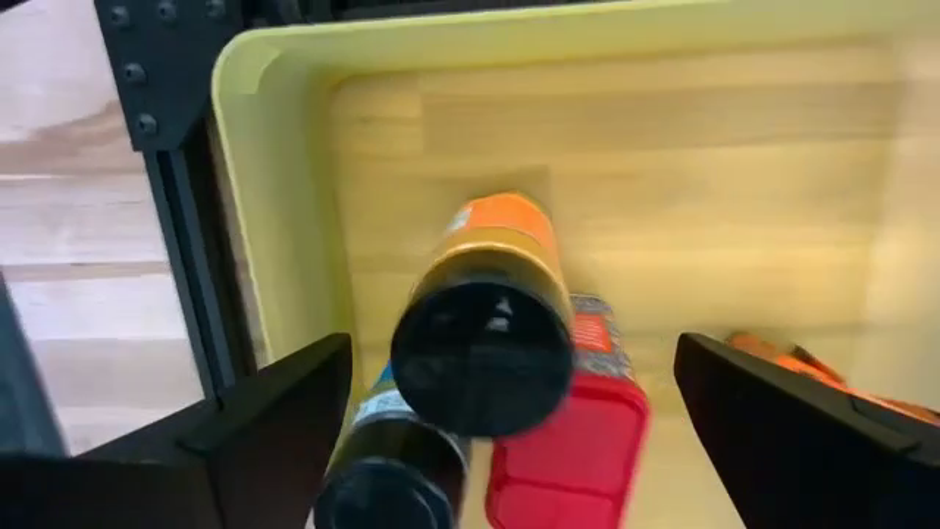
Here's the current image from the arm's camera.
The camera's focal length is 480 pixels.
Is the orange bottle at 485,315 a place that the yellow bin at 281,193 reaches by moving closer to the camera or farther from the camera? Closer
To get the orange bottle at 485,315 over to the yellow bin at 281,193, would it have to go right or left in the image? Left
To get to the orange bottle at 485,315, what vertical direction in the photo does the yellow bin at 281,193 need to move in? Down
